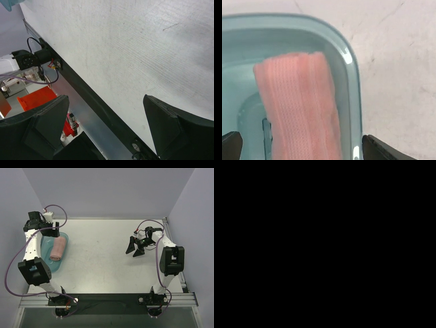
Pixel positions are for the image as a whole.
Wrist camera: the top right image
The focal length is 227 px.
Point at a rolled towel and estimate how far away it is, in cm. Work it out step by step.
Pixel: (301, 124)
Edge pixels: (272, 133), (338, 120)
Size in pixels = √((338 - 272)² + (133 - 120)²) = 67 px
True size ≈ 8.2 cm
Depth = focal length × true size / size in pixels = 227 × 8.2 / 67 = 27.8 cm
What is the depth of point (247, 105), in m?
0.340
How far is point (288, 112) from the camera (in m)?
0.260
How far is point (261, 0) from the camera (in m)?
0.321
